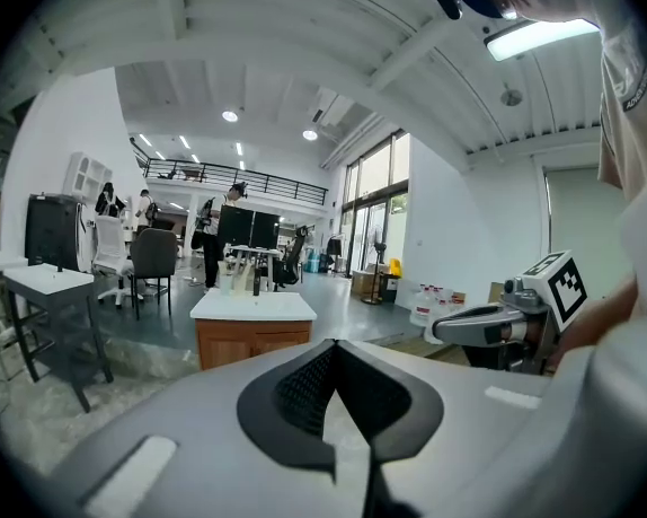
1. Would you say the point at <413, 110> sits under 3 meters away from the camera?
Yep.
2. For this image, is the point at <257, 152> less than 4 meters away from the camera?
Nope.
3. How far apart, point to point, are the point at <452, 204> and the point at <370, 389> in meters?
2.95
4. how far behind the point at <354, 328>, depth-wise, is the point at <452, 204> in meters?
0.34
